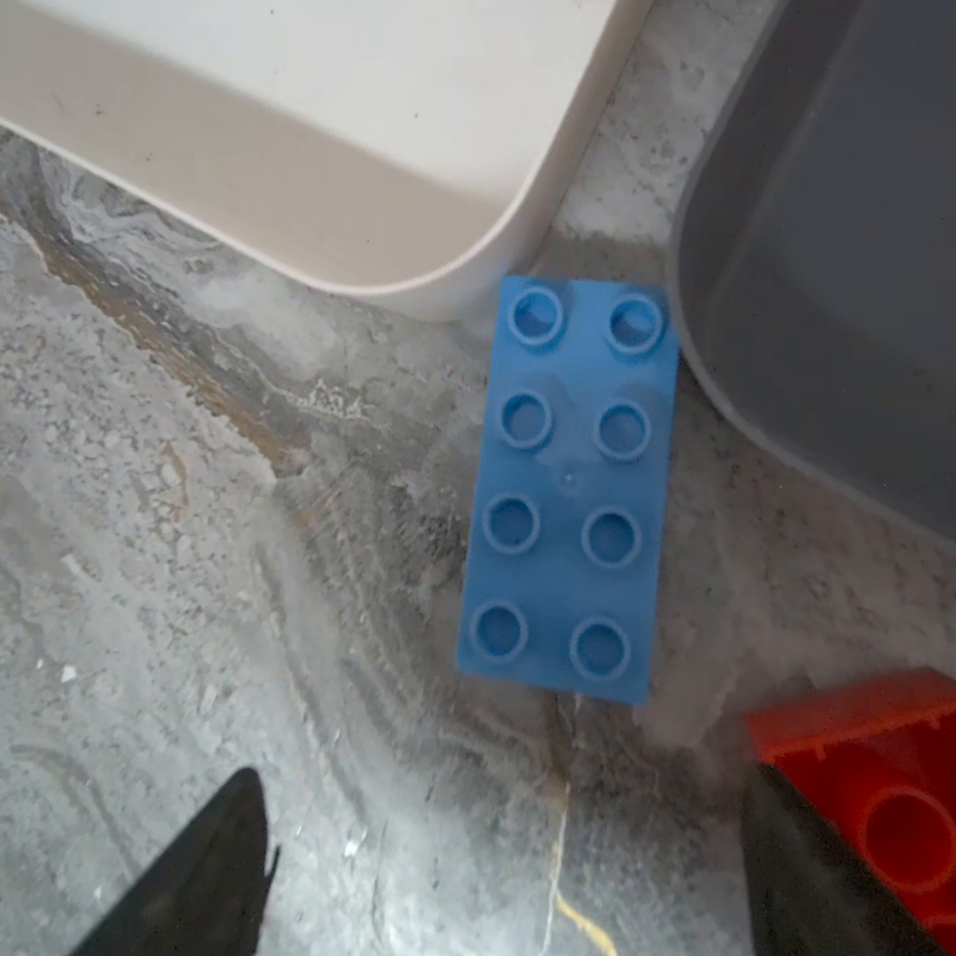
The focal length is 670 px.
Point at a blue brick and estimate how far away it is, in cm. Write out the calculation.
Location: (571, 486)
Opposite edges: (476, 477), (666, 498)
Span in the image = sqrt((666 - 476)^2 + (498 - 477)^2) = 191 px
Actual span: about 3.1 cm
Distance = focal length * actual span / span in the image = 670 * 3.1 / 191 = 10.9 cm
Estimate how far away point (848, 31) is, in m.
0.125
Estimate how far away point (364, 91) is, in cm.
14.6
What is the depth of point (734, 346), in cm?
12.4
